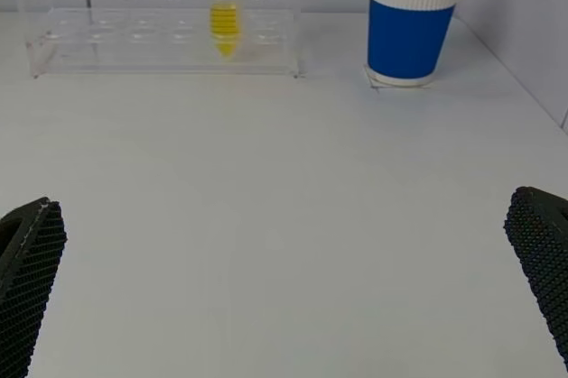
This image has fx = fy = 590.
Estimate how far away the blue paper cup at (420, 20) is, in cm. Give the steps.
Real size ~ 6.3 cm
Edges: (369, 19), (449, 22)
Apparent size = sqrt((449 - 369)**2 + (22 - 19)**2) = 80 px
Distance = focal length * real size / apparent size = 590 * 6.3 / 80 = 46.5 cm
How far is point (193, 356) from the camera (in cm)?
27.4
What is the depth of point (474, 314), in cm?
29.6
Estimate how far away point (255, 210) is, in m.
0.36
